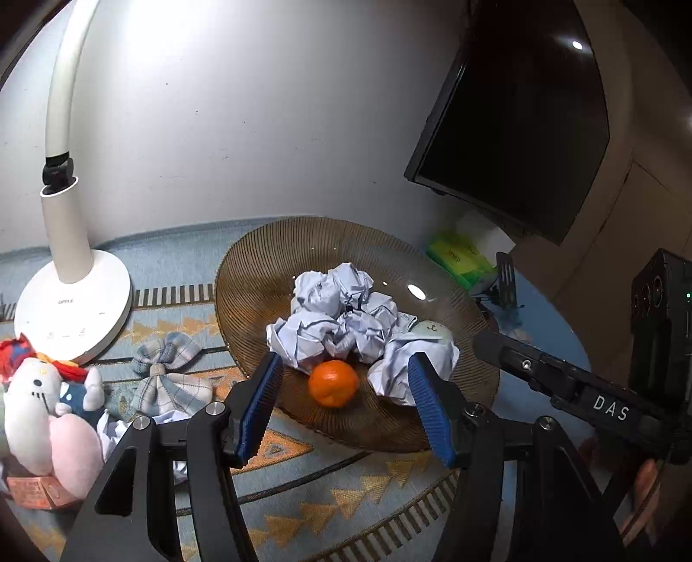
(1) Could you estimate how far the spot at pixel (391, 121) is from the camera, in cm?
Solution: 31.1 cm from the camera.
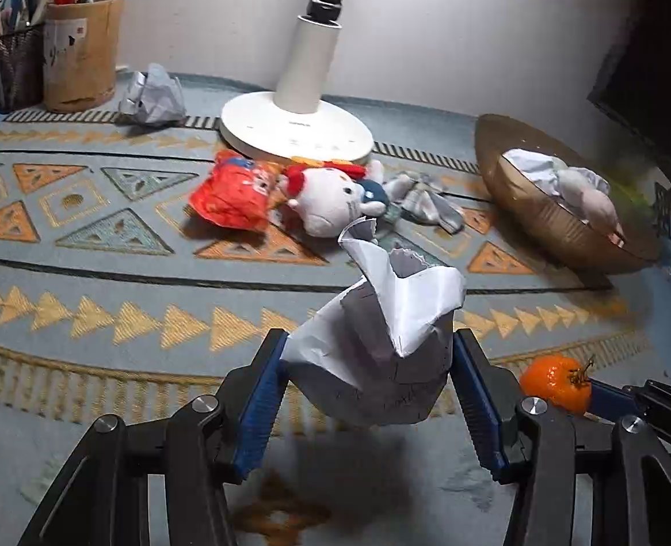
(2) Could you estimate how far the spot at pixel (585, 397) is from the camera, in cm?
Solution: 13.3 cm from the camera.
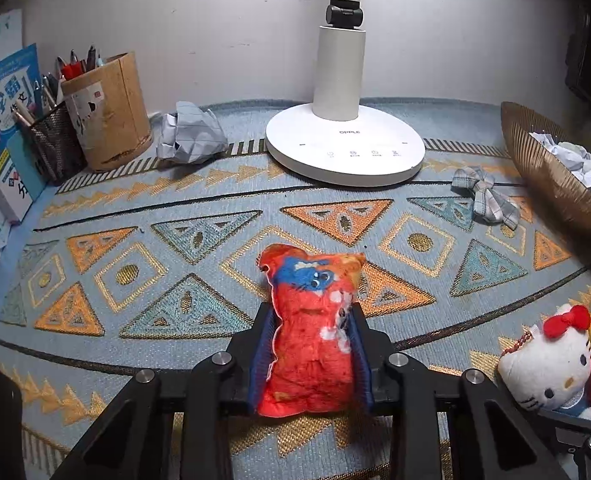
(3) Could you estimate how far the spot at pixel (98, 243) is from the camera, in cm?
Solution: 16.2 cm from the camera.
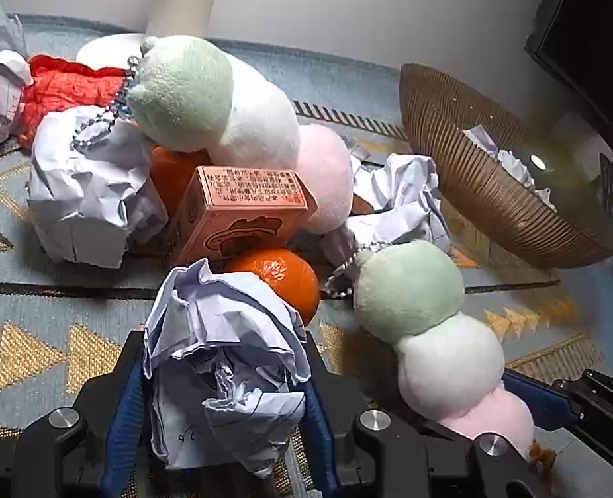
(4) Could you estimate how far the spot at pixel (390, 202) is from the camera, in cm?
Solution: 20.5 cm from the camera.
